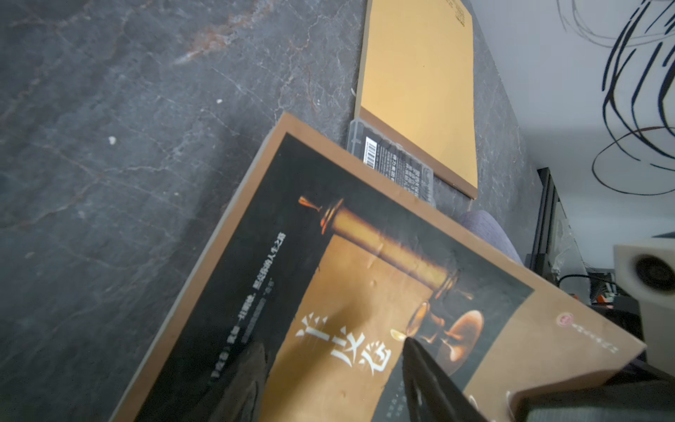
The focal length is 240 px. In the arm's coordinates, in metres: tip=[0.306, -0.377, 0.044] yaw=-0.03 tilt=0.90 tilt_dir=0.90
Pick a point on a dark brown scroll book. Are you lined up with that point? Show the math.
Dark brown scroll book: pixel (334, 268)
Where the gripper would land if it went straight down: (331, 345)
Offset right in the image ~ -0.004 m
Offset up in the image ~ 0.029 m
Image right, in the arm's axes = (cos(yaw), sin(yaw)) = (cos(-0.03), sin(-0.03)) = (1.000, -0.030)
Image up, in the arm's axes = (-sin(yaw), cos(yaw)) = (0.030, 1.000)
Move = offset right * image right + offset up * image up = -0.004 * (1.000, -0.030) + 0.029 * (0.030, 1.000) = (-0.003, 0.029) m
Goal = tip + move = (0.306, -0.377) + (-0.003, 0.029) = (0.303, -0.348) m
Distance to move = sqrt((-0.003)**2 + 0.029**2) = 0.029 m
Lined up (within 0.02 m)? 0.029 >= 0.02, so no
